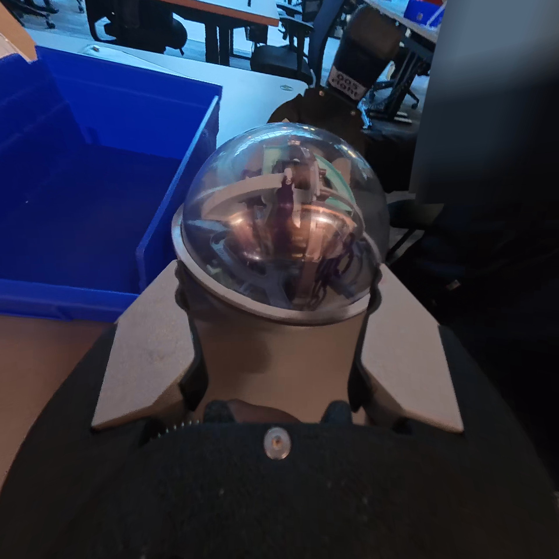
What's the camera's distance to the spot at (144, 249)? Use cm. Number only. 13.8
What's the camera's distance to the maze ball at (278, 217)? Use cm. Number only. 12.3
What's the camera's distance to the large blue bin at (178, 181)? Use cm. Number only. 17.7
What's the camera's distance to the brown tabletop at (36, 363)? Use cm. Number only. 18.4
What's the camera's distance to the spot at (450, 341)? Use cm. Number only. 7.8
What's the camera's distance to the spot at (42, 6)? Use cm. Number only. 282.2
